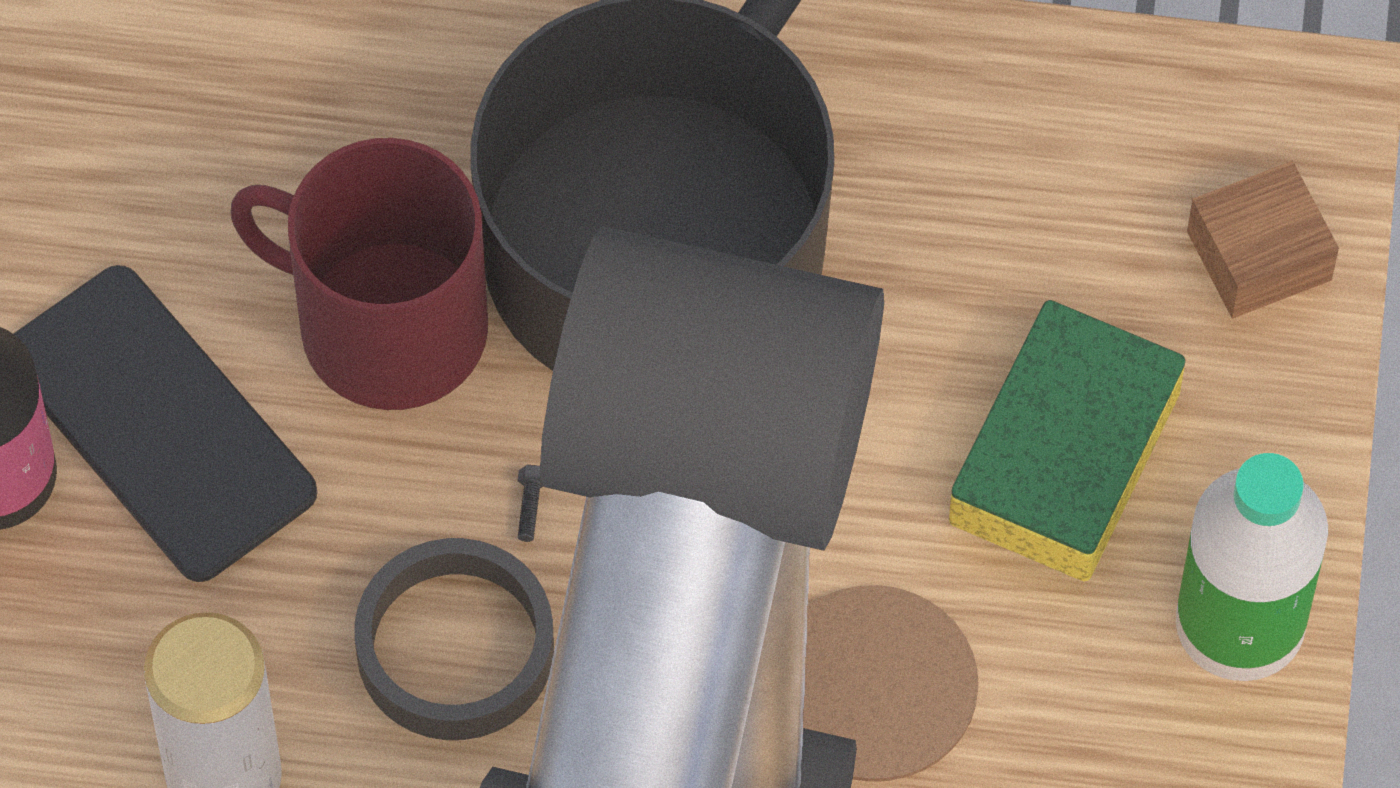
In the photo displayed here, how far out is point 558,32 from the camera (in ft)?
9.266

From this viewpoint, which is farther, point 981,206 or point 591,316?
point 981,206

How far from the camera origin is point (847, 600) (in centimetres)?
278.9

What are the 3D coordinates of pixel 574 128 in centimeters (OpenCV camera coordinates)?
(-6.1, -12.8, 289.6)

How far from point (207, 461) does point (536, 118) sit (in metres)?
0.233

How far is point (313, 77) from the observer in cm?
291.3

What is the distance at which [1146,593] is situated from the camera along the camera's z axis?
279.5cm

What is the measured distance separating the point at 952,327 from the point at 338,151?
0.310 metres

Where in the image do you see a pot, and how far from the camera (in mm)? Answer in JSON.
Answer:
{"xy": [646, 148], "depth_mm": 2892}

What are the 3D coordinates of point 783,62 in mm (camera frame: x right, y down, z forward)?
(39, -156, 2820)

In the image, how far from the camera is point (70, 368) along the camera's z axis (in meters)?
2.835

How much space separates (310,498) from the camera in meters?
2.807

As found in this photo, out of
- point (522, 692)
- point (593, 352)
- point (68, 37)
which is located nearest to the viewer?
point (593, 352)

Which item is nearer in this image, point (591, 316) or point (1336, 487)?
point (591, 316)

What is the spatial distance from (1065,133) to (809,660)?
307 millimetres

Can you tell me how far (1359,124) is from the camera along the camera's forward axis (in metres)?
2.903

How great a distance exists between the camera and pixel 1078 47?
2921mm

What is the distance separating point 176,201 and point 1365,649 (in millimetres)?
1136

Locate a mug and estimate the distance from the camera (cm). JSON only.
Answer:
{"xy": [381, 270], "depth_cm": 286.3}
